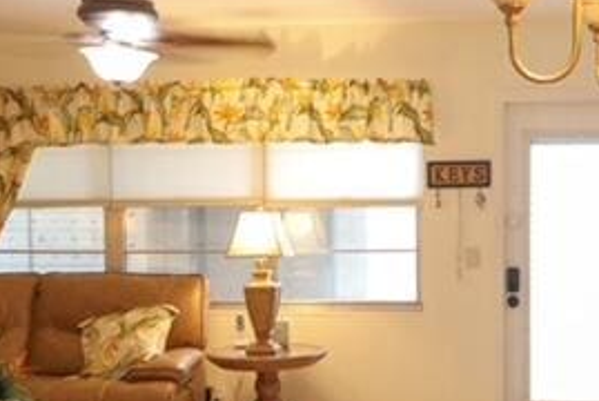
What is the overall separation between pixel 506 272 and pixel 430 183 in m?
0.67

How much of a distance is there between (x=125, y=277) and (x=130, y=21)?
7.21 feet

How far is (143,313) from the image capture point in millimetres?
6070

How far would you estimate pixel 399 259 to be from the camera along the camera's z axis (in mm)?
6381

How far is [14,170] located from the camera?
670cm

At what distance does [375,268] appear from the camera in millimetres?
6416

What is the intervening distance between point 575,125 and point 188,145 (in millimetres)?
2240

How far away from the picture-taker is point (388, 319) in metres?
6.32

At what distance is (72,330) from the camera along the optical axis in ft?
20.7

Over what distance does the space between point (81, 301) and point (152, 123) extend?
109 centimetres

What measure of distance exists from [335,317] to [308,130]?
1.08 metres

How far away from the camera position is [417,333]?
6.29 m

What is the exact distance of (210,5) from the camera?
19.6ft

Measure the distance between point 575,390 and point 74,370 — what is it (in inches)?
111

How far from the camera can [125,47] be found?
15.1 feet

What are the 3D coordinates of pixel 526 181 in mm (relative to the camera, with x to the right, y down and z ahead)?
(1292, -111, 6210)

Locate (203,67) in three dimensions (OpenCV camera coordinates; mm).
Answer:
(-538, -752, 6529)

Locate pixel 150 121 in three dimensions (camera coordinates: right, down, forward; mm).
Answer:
(-841, -443, 6511)
